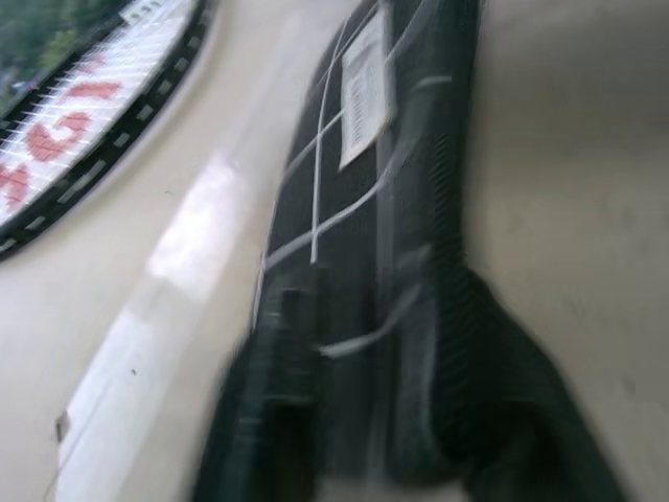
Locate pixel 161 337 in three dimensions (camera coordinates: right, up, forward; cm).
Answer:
(-8.1, -3.9, 19.1)

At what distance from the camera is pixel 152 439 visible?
162 mm

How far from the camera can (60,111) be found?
400 millimetres

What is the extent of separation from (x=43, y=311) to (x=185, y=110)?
0.569 ft

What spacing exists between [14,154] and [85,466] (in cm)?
35.3

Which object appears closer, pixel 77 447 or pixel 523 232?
pixel 523 232

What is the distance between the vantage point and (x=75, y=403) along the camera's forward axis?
19.5cm

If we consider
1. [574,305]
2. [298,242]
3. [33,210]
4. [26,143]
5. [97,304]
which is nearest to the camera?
[574,305]

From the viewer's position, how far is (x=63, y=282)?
0.862ft

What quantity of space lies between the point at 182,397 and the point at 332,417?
10.6 centimetres

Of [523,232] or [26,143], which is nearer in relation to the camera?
[523,232]

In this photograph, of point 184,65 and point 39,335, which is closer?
point 39,335

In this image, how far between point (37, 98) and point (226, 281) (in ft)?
1.346

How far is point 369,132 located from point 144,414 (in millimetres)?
145

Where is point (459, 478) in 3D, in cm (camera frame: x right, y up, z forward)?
(2.0, -3.5, 6.4)

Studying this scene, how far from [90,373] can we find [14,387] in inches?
2.55

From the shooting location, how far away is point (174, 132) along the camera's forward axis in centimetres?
30.5

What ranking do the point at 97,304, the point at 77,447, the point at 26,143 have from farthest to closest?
1. the point at 26,143
2. the point at 97,304
3. the point at 77,447

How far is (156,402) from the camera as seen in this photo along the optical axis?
17.1cm

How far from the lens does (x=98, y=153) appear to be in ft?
0.966

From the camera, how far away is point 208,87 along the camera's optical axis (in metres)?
0.322

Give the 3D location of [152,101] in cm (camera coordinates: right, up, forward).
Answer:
(-13.9, 11.5, 31.1)

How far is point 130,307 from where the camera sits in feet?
0.705
